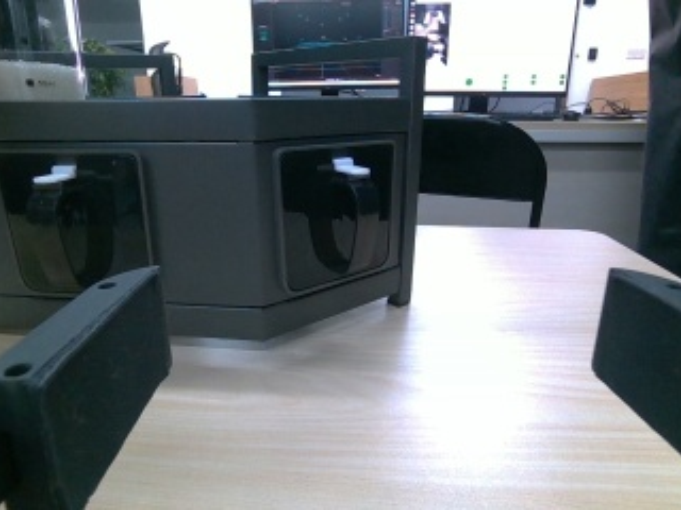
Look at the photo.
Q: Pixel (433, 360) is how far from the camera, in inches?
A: The estimated depth of pixel (433, 360) from the camera is 8.0 inches.
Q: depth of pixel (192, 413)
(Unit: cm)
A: Pixel (192, 413) has a depth from the camera of 16.2 centimetres.
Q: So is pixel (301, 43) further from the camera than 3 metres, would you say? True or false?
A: false
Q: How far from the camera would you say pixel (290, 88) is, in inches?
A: In camera coordinates, pixel (290, 88) has a depth of 77.3 inches.
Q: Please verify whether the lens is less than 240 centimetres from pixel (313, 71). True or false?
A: true
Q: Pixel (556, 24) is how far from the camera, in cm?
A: Measured from the camera, pixel (556, 24) is 168.5 centimetres away.
